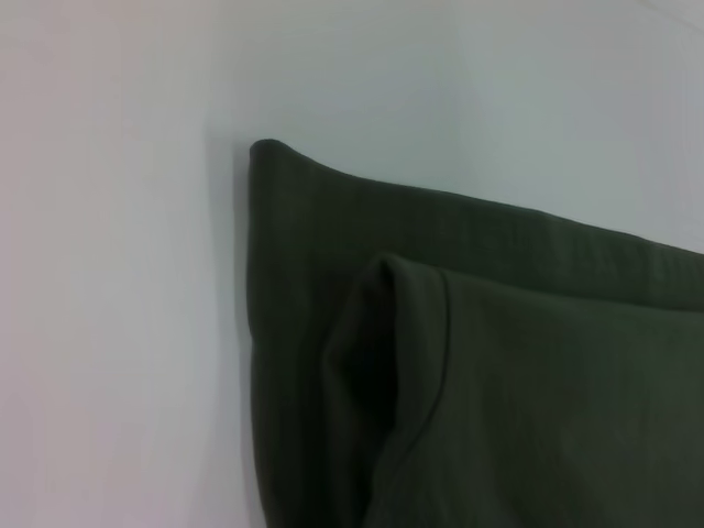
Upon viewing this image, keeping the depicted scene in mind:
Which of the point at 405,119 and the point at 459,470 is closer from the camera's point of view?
the point at 459,470

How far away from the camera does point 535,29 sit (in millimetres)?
335

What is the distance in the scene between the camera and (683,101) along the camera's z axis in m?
0.40

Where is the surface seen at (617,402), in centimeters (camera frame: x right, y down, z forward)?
(10.7, 5.3, 26.6)

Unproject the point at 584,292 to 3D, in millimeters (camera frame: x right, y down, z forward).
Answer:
(103, 10, 289)

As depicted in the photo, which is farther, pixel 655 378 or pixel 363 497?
pixel 655 378

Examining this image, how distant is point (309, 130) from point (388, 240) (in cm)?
4.8

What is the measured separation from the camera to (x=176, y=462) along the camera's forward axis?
177mm

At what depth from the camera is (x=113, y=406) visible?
0.17 metres

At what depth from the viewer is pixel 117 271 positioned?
0.18 metres

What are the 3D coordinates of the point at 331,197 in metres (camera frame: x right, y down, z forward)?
(-0.004, -0.025, 0.231)

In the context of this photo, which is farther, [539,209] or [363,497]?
[539,209]

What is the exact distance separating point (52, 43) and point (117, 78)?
0.064 feet

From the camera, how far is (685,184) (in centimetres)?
36.7

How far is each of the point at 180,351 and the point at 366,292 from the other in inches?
2.43

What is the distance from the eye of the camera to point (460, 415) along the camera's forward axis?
0.711 ft

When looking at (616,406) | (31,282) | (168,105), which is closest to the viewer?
(31,282)

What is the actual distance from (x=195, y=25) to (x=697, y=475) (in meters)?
0.27

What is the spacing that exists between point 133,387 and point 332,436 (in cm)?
6.0

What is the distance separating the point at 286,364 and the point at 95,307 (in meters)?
0.06

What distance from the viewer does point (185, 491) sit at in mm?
176

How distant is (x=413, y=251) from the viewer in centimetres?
24.3

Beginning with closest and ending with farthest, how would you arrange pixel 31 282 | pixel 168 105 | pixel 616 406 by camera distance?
pixel 31 282 < pixel 168 105 < pixel 616 406
